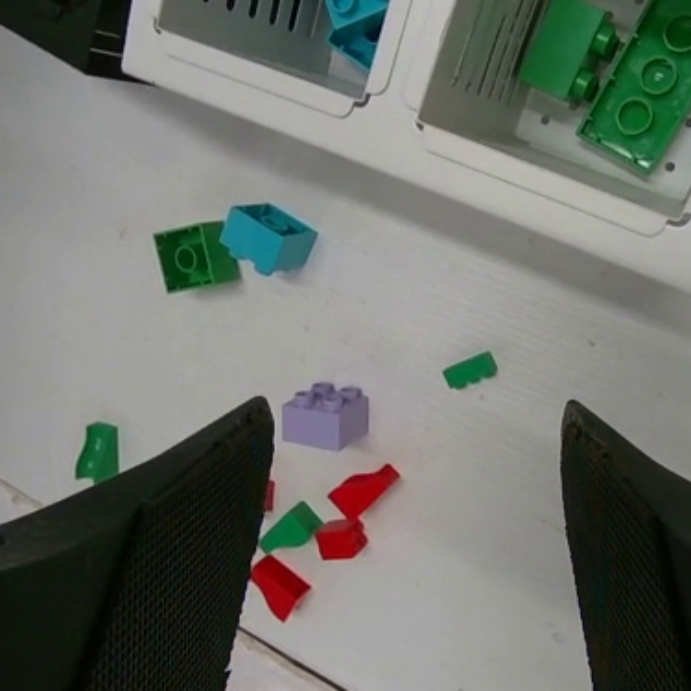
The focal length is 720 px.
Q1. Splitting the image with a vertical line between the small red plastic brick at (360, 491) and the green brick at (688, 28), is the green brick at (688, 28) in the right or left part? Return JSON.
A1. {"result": "right"}

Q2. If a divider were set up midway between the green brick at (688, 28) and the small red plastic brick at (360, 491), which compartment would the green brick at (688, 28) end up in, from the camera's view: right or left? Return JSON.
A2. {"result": "right"}

